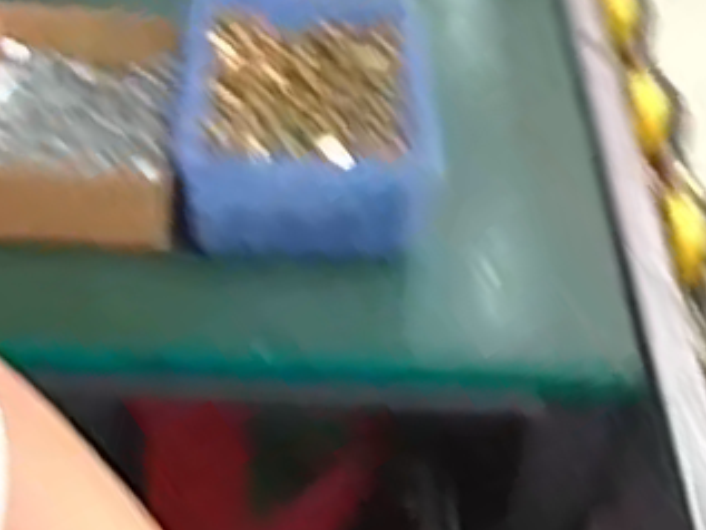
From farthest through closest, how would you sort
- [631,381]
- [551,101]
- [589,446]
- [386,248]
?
[551,101] > [589,446] > [386,248] > [631,381]

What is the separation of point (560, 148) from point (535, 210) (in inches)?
3.96

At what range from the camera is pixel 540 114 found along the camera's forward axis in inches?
48.85

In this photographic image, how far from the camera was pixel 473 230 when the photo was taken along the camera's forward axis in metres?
1.353

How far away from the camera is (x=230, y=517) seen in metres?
1.350

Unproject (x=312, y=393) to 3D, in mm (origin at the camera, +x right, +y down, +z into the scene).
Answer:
(-20, 64, 694)

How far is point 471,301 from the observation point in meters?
1.346

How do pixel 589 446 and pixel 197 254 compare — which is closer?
pixel 197 254

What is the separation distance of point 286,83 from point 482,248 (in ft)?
1.876

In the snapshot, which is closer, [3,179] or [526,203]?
[3,179]

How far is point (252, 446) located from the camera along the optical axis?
1341 mm

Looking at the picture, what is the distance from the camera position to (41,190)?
2.328 feet

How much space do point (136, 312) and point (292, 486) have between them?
686 millimetres

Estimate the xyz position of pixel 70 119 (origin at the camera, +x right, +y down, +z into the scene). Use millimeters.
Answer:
(-165, -85, 813)

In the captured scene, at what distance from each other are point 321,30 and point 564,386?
0.952 ft

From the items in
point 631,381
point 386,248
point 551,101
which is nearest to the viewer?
point 631,381

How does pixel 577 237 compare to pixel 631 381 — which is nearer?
pixel 631 381

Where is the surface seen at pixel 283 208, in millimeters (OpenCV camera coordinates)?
(-35, -29, 708)

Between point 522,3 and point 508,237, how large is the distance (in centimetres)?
25.3

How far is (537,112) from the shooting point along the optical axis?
1.241 m

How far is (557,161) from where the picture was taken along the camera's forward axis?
1246 mm

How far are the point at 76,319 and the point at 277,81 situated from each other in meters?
0.203

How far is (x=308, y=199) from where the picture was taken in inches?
27.78
